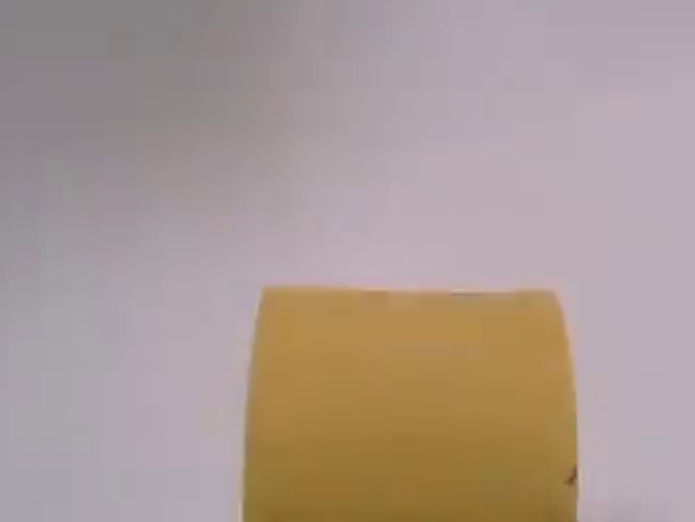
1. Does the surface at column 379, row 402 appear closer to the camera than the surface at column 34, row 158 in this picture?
Yes.
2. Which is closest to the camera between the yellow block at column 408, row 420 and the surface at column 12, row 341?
yellow block at column 408, row 420
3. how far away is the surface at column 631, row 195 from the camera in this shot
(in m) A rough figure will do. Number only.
0.20
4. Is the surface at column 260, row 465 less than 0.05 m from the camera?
No.
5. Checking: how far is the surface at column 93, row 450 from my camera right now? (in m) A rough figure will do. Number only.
0.20
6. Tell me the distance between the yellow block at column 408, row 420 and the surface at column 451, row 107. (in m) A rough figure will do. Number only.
0.12
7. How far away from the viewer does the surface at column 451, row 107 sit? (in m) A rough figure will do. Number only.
0.18
